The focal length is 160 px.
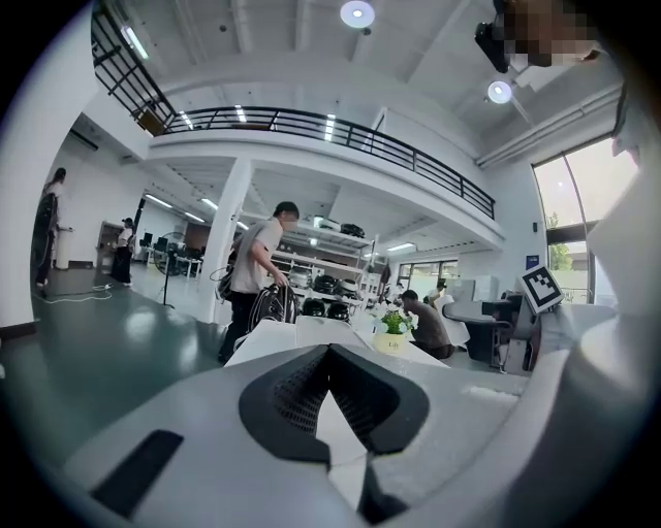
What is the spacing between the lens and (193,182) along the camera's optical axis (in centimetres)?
291.2

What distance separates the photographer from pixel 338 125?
7.312 feet

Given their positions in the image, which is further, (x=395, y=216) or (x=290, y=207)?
(x=395, y=216)

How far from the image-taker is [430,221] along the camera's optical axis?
2.694 metres

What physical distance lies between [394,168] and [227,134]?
8.352 feet

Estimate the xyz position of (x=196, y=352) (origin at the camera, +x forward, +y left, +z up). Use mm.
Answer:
(1094, 1246, -828)

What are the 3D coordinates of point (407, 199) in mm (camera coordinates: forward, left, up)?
(2073, -1170, 975)

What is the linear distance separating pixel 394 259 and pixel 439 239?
5.291 feet

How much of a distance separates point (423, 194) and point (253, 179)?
3.210 m

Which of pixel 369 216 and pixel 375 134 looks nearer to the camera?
pixel 375 134

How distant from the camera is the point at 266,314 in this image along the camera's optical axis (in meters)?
0.898

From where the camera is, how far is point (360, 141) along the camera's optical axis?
7.198 feet

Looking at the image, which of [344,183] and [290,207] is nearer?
[290,207]

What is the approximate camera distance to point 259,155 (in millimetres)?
1820

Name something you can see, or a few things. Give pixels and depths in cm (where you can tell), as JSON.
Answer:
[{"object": "flower pot", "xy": [390, 338], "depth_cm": 52.9}, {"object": "white table", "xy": [340, 438]}, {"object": "box", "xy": [332, 333], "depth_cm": 49.3}]

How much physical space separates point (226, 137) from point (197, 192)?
9.160 feet

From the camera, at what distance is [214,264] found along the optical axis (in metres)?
1.712

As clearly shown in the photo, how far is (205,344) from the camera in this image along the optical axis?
1.257 meters
